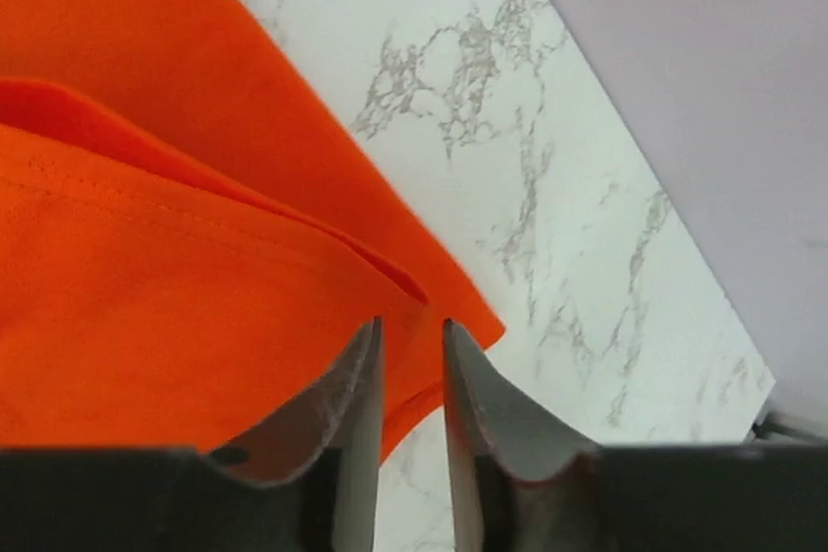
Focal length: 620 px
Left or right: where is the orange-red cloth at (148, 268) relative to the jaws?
left
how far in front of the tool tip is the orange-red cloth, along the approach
5.4 cm
